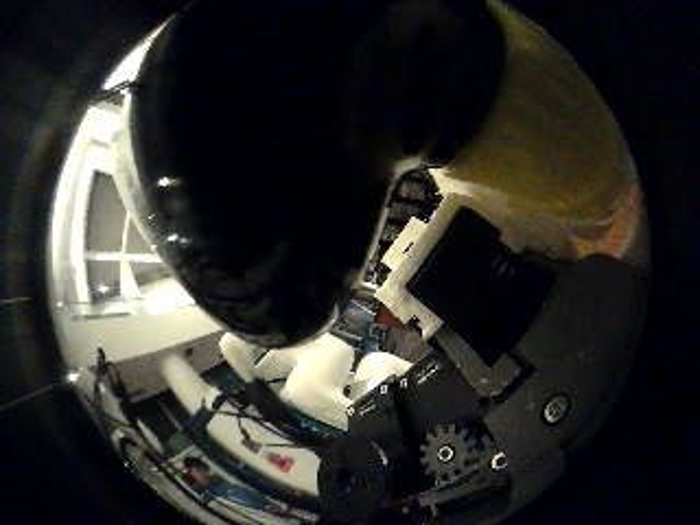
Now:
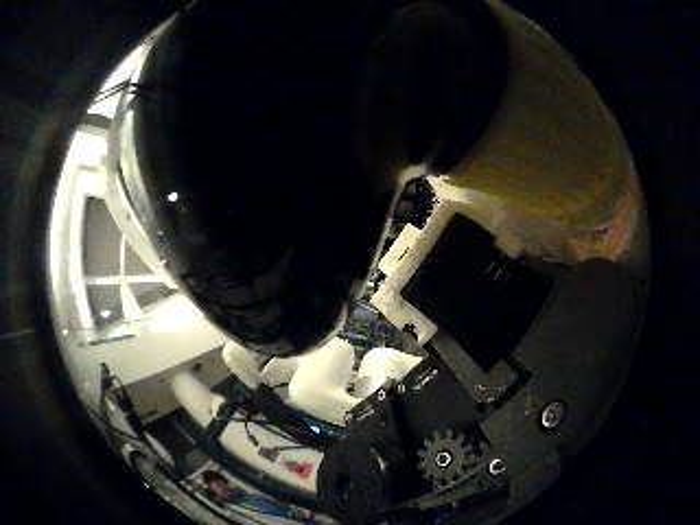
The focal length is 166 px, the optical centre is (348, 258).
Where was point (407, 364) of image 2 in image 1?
[402, 366]
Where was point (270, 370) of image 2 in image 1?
[265, 364]
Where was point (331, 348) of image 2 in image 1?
[329, 348]
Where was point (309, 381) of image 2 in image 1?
[306, 380]
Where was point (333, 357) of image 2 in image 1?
[331, 357]
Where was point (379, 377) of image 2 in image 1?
[377, 380]
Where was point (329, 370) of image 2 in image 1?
[327, 370]
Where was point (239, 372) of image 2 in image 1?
[235, 364]
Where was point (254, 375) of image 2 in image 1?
[250, 368]
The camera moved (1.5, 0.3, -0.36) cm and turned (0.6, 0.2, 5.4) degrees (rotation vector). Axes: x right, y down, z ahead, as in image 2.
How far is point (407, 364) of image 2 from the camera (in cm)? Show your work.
In image 1: (402, 366)
Lens distortion: too large to triangulate
Depth by eye ≈ 27.9 cm
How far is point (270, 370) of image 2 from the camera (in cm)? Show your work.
In image 1: (265, 364)
Lens distortion: too large to triangulate
Depth by eye ≈ 32.5 cm
